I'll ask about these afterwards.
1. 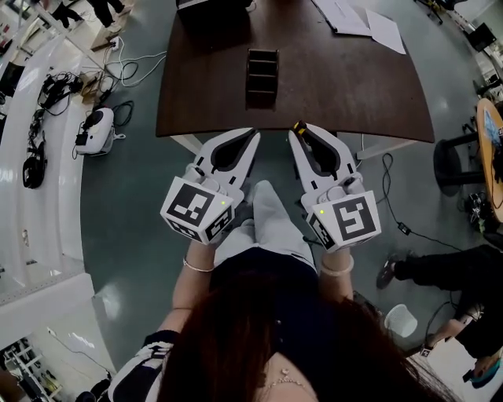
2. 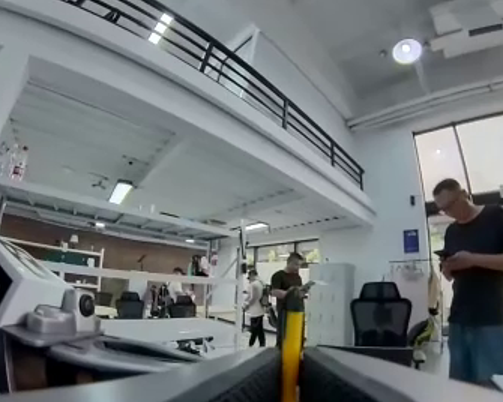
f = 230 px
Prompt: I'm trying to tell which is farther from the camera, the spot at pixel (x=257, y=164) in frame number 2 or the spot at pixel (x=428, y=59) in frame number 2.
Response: Comparing how far the spot at pixel (x=257, y=164) in frame number 2 and the spot at pixel (x=428, y=59) in frame number 2 are from the camera, the farther is the spot at pixel (x=428, y=59) in frame number 2.

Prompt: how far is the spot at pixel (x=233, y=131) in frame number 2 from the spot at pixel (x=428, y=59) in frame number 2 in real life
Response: Going straight from the spot at pixel (x=428, y=59) in frame number 2 to the spot at pixel (x=233, y=131) in frame number 2 covers 4.38 metres.

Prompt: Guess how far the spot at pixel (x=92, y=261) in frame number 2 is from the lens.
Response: Along the camera's viewing axis, the spot at pixel (x=92, y=261) in frame number 2 is 5.20 metres out.

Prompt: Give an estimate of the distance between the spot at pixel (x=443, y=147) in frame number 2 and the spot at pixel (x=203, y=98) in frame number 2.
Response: The 3D distance between the spot at pixel (x=443, y=147) in frame number 2 and the spot at pixel (x=203, y=98) in frame number 2 comes to 4.55 metres.

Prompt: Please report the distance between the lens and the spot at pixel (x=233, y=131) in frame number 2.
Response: The spot at pixel (x=233, y=131) in frame number 2 has a depth from the camera of 2.11 metres.

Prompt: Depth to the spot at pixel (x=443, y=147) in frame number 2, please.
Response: The camera is separated from the spot at pixel (x=443, y=147) in frame number 2 by 3.59 metres.

